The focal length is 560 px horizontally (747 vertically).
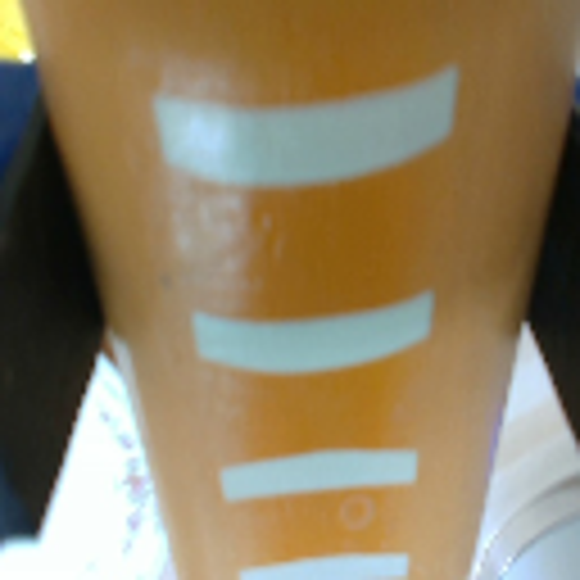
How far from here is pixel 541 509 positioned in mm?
484

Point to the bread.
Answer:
(305,296)
